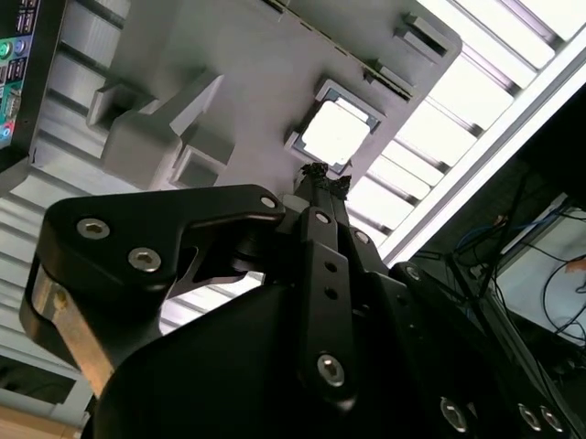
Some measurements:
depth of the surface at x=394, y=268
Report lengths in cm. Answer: 12 cm
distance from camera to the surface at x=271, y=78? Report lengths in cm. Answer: 28 cm
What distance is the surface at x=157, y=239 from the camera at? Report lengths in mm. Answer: 81 mm
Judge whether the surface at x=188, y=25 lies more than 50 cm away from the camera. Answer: no
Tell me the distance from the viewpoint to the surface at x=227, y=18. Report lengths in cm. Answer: 26 cm
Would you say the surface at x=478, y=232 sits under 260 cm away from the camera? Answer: yes
